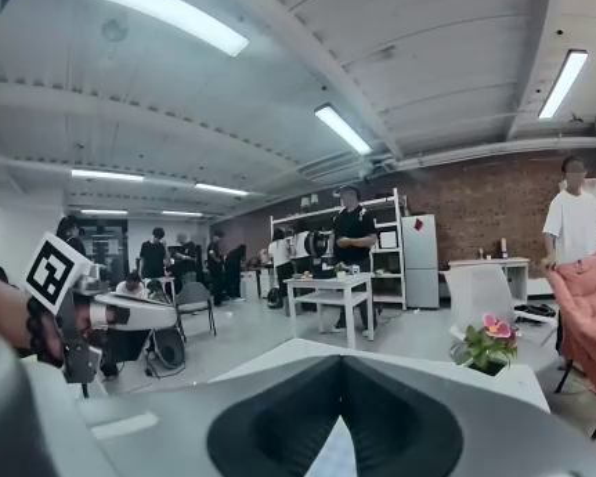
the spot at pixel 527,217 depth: 208cm
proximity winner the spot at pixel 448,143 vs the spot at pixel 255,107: The spot at pixel 255,107
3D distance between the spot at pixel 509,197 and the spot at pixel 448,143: 144cm
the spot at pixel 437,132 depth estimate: 269cm
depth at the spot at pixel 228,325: 326cm
